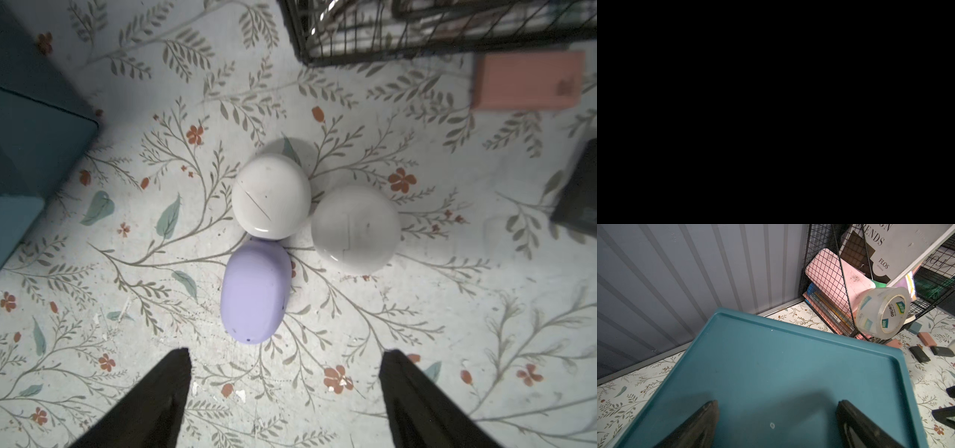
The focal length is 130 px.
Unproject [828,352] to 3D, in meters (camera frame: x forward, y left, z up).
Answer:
(0.123, -0.051, -0.016)

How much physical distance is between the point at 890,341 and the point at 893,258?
216 mm

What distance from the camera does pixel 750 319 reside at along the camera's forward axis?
14.4 cm

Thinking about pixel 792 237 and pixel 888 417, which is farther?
pixel 792 237

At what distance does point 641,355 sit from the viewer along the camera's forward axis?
0.38 metres

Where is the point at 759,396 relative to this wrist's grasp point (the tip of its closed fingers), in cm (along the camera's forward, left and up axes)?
(0.7, 1.4, 0.4)

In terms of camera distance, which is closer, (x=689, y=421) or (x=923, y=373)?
(x=689, y=421)

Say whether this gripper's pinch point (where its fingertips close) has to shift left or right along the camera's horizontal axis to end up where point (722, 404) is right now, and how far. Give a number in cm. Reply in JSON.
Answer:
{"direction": "left", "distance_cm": 4.2}

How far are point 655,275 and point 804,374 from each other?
0.35m

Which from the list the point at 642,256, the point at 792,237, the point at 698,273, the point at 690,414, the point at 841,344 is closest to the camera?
the point at 690,414

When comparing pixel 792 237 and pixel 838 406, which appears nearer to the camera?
pixel 838 406

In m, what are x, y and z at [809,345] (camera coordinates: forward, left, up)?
(0.128, -0.035, -0.010)

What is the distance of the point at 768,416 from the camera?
9.4 cm

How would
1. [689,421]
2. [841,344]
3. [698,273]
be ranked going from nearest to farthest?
[689,421], [841,344], [698,273]

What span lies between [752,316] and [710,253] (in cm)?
23.5

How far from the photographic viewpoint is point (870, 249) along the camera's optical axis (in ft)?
1.00

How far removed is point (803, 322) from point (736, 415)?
368 mm

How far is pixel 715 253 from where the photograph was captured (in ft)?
0.93

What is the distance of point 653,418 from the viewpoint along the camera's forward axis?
94mm

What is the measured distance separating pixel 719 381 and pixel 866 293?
0.35 m

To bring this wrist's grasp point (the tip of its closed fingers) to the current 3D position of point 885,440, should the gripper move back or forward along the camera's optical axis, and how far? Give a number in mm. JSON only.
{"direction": "back", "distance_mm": 38}

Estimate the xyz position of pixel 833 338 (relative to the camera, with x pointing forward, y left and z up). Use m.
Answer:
(0.128, -0.059, -0.003)

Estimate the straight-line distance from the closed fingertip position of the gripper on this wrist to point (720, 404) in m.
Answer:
0.04

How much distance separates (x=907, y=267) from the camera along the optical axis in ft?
0.86

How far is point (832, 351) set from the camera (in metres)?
0.12

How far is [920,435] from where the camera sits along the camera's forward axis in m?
0.08

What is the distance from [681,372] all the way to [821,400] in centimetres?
12.3
